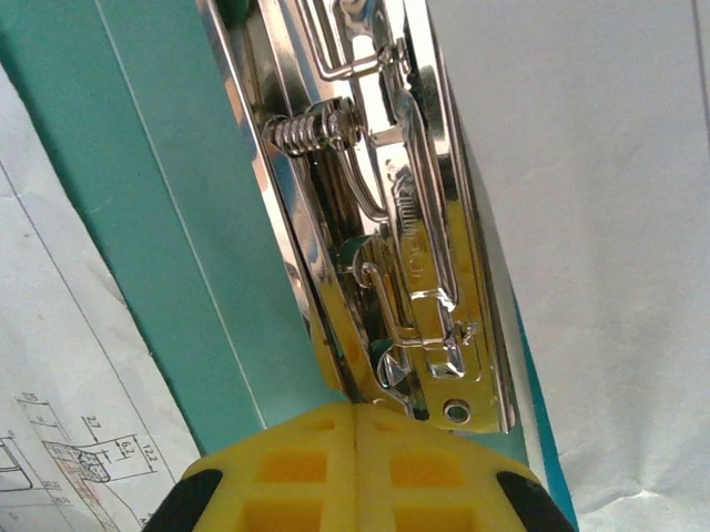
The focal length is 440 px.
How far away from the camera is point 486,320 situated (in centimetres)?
7.7

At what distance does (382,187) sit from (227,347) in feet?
0.16

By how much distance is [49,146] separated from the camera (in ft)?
0.28

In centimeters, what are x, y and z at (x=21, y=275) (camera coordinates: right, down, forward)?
(-7.5, 0.2, 9.8)

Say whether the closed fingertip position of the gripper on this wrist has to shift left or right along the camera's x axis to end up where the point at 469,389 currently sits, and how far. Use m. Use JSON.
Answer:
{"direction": "right", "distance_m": 0.021}

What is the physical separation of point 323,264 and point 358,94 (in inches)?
1.12

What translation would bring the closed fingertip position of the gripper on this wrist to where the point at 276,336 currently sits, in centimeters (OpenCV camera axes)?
(-1.7, -1.9, -0.3)

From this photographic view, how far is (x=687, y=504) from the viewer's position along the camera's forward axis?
0.271 feet

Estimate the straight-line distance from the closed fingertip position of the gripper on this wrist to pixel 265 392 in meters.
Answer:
0.02

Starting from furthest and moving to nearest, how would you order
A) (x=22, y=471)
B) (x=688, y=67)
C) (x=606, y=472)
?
(x=22, y=471) > (x=606, y=472) > (x=688, y=67)

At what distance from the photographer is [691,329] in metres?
0.07

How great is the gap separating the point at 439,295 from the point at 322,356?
2.5 centimetres

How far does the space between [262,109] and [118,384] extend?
0.08 meters

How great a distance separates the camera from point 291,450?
71 millimetres

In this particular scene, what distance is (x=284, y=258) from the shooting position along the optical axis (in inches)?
3.05

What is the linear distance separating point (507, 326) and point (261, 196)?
0.05 m

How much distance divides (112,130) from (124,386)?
61 millimetres

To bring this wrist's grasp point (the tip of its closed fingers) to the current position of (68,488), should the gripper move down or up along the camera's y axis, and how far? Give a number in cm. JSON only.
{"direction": "down", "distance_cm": 3.1}

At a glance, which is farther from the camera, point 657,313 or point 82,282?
point 82,282

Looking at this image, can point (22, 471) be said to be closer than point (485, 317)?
No

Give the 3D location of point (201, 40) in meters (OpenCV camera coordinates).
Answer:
(-0.025, -0.037, 0.071)

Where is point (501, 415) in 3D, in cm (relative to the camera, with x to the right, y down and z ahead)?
(2.9, 2.9, 8.4)

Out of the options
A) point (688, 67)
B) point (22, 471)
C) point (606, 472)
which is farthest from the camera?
point (22, 471)

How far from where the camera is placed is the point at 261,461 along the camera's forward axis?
6.7cm

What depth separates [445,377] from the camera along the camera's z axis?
0.274 feet

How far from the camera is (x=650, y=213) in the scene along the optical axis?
0.213 feet
